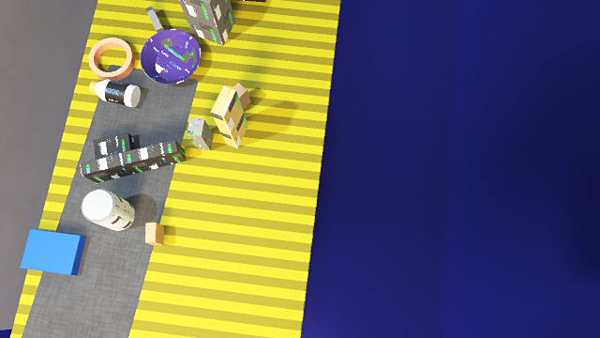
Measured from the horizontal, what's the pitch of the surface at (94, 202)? 0 deg.
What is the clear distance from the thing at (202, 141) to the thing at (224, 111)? 3 cm.
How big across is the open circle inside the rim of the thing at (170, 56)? 13 cm.
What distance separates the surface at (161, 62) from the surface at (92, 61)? 16 cm.
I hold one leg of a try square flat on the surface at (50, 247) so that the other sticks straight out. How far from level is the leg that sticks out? 90 deg.
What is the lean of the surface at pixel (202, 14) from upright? 0 deg.
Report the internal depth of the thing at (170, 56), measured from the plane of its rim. 3 cm.
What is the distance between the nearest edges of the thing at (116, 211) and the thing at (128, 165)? 5 cm.
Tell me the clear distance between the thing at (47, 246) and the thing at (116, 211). 5 cm.
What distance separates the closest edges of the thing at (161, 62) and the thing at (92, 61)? 3 cm.
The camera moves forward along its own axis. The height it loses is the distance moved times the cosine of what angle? 15 deg.
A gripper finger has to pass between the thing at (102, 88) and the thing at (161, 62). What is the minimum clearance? 3 cm.
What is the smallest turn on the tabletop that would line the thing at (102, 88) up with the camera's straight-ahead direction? 73 deg.
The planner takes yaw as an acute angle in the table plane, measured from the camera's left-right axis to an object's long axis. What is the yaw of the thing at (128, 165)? 15 deg.
